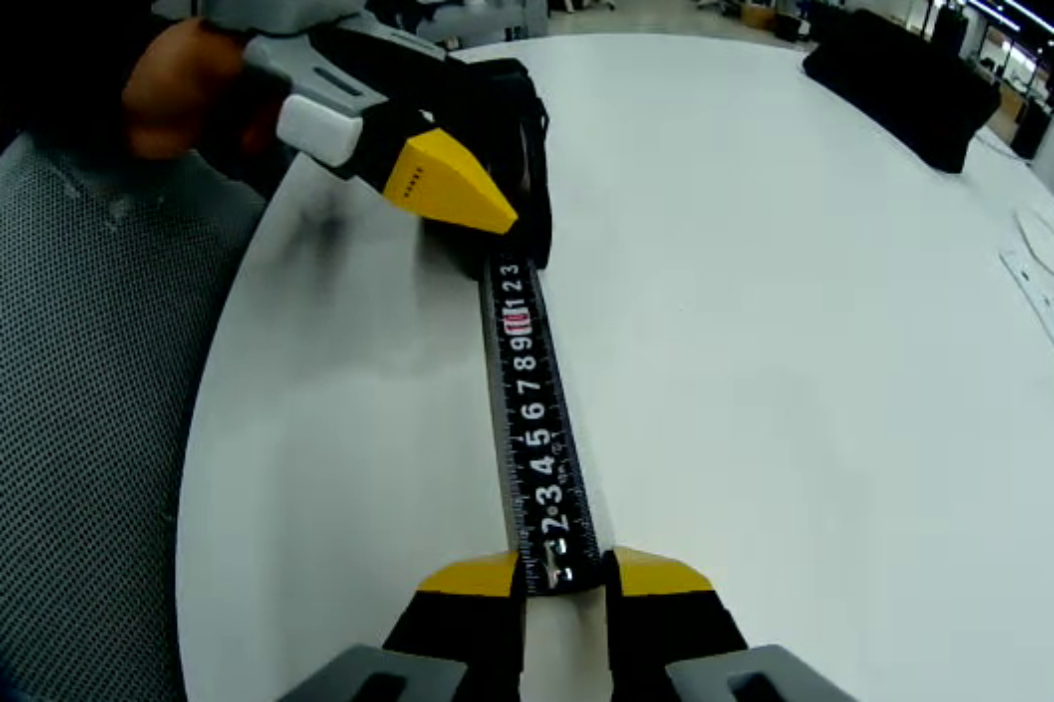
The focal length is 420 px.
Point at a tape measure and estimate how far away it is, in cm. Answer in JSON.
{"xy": [542, 481], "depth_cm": 12.5}
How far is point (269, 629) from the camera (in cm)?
10.7
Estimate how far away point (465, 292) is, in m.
0.188
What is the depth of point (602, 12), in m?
3.046
